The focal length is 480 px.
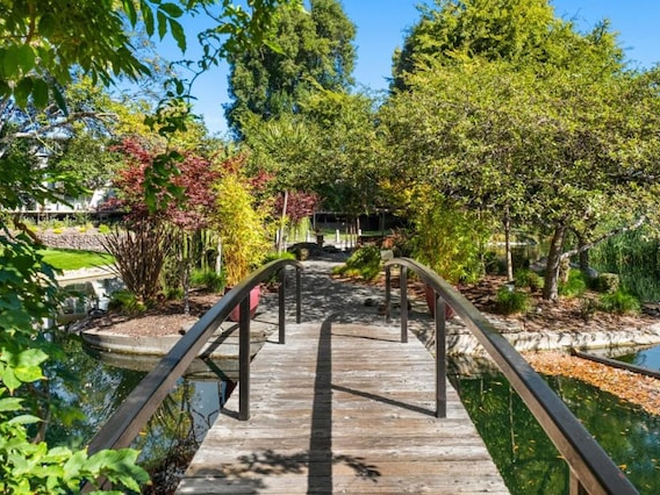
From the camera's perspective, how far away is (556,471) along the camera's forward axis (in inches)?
148

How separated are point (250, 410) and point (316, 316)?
4789 mm

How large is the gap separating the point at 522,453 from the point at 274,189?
503 inches

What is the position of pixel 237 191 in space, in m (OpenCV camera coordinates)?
(-1.65, -1.01, 8.62)

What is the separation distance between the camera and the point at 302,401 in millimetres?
3274

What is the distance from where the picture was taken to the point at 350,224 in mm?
24543

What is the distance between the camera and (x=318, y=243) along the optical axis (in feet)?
68.5

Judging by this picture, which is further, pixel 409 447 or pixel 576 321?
pixel 576 321

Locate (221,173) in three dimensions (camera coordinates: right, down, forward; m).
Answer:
(-1.99, -1.35, 8.87)

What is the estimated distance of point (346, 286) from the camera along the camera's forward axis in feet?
36.1

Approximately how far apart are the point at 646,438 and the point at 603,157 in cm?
392

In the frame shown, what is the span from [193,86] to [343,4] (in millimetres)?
35116

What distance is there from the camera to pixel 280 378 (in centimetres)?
375

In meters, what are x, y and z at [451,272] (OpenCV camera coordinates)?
(2.15, 0.44, 8.42)

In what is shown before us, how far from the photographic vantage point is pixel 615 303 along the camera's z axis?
8659mm

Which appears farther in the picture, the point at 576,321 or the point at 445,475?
the point at 576,321

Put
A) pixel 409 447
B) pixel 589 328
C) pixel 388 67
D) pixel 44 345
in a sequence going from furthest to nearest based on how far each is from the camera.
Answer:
pixel 388 67 → pixel 589 328 → pixel 409 447 → pixel 44 345

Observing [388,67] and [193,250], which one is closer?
[193,250]

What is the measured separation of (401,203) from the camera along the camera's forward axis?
1186 centimetres

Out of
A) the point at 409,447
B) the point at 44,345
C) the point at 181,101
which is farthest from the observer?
the point at 409,447

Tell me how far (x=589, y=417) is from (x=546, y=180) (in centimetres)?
333

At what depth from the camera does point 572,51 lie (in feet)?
49.8

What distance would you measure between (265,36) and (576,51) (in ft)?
51.5
